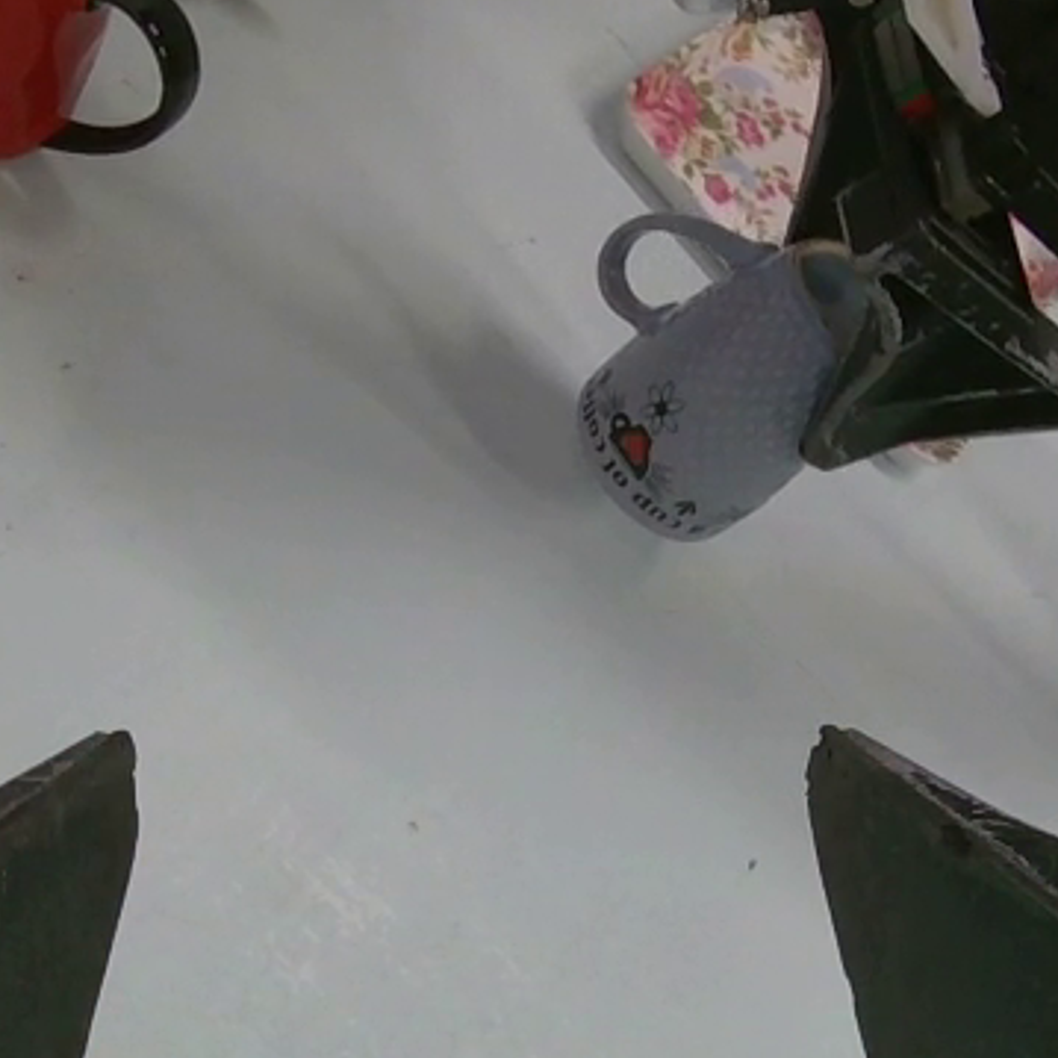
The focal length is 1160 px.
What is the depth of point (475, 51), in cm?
46.0
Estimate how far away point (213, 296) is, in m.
0.361
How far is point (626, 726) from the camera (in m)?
0.380
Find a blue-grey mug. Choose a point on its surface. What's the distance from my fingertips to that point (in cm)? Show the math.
Where the fingertips would meet: at (473, 758), depth ≈ 14.9 cm
Blue-grey mug: at (696, 414), depth ≈ 34.0 cm
Forward = object depth − fingertip depth = 34.0 − 14.9 = 19.1 cm
Right of the fingertips ≈ 6.4 cm
Down from the fingertips ≈ -7.9 cm
Straight-line distance = √(forward² + right² + down²) = √(19.1² + 6.4² + (-7.9)²) = 21.6 cm
